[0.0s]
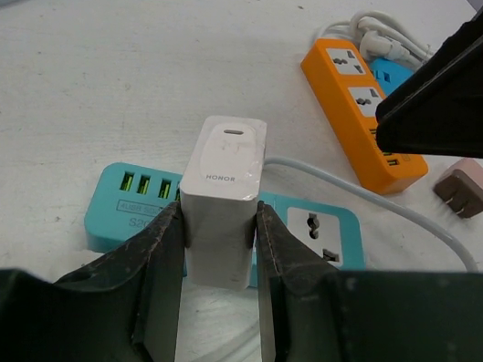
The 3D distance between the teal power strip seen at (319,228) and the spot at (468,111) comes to 10.4 centimeters.
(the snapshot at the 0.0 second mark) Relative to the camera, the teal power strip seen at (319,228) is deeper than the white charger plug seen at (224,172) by 8.3 centimeters.
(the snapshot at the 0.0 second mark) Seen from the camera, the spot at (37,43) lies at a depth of 26.9 centimeters.
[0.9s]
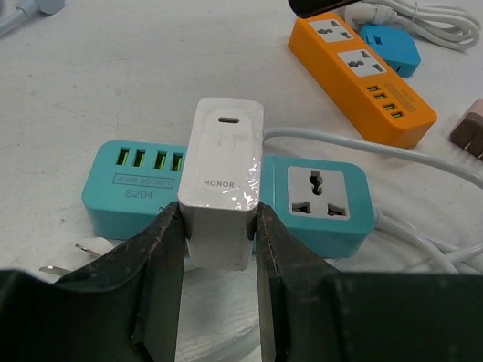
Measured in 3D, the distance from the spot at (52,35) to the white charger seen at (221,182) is 27.4 centimeters.
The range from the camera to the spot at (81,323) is 3.3 centimeters.
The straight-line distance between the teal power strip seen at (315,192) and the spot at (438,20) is 32.1 centimeters.
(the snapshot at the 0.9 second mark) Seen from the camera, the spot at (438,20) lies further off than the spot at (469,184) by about 10.8 centimeters.
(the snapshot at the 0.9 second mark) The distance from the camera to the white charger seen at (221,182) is 12.7 centimeters.
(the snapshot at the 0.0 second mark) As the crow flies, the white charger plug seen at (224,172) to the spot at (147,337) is 6.4 centimeters.
